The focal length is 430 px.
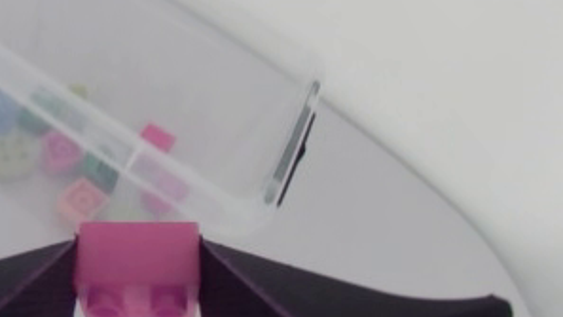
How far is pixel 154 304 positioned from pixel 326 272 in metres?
0.364

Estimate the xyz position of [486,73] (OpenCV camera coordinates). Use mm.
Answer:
(290, -107, 541)

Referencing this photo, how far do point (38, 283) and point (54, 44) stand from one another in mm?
385

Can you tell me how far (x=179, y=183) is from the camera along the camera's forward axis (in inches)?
7.64

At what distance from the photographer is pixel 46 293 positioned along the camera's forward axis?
0.220 ft

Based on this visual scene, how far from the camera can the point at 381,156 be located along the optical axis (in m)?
0.630

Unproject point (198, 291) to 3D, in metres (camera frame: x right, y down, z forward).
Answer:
(-0.019, 0.032, 0.100)

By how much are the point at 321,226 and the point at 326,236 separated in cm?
1.3

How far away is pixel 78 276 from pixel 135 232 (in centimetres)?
1.7

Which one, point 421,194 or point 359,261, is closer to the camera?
point 359,261

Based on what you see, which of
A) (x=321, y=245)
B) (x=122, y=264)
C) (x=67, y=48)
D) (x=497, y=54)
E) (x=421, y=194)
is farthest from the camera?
(x=421, y=194)

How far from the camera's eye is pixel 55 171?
0.249 m

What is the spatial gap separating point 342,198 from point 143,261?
0.445 m

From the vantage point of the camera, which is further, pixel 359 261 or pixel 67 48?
pixel 359 261

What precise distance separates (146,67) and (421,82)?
0.386 m

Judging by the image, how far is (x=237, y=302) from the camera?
0.242 ft

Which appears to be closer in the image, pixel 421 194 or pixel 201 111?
pixel 201 111

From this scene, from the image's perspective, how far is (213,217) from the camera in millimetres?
201

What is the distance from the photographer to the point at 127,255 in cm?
9.6

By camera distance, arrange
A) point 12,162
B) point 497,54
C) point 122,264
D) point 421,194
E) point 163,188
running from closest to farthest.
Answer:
point 122,264, point 163,188, point 12,162, point 497,54, point 421,194

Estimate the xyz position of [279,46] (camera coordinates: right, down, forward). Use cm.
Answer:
(0.1, -8.7, 33.4)

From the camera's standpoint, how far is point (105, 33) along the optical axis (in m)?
0.355

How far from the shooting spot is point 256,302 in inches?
2.55
